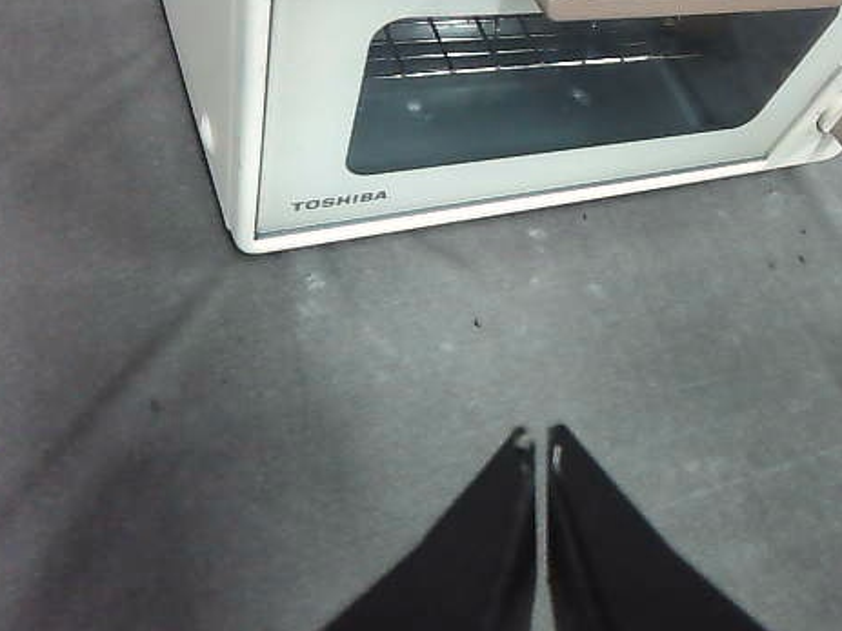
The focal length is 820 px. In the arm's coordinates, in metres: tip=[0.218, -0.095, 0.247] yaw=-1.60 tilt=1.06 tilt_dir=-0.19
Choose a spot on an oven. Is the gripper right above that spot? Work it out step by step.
Oven: pixel (566, 15)
Where the gripper would land: below the image
Error right in the image ≈ 0.017 m
Error up in the image ≈ 0.162 m
Image right, in the arm's axes = (cos(yaw), sin(yaw)) = (cos(-1.60), sin(-1.60)) = (-0.029, -1.000)
Image up, in the arm's axes = (-sin(yaw), cos(yaw)) = (1.000, -0.029)
Move = error right * image right + error up * image up = 0.017 * (-0.029, -1.000) + 0.162 * (1.000, -0.029) = (0.162, -0.022) m
Target = tip + move = (0.218, -0.095) + (0.162, -0.022) = (0.380, -0.117) m
Length of the move = sqrt(0.162^2 + (-0.022)^2) = 0.163 m
Lined up (within 0.02 m)? 0.163 >= 0.02, so no
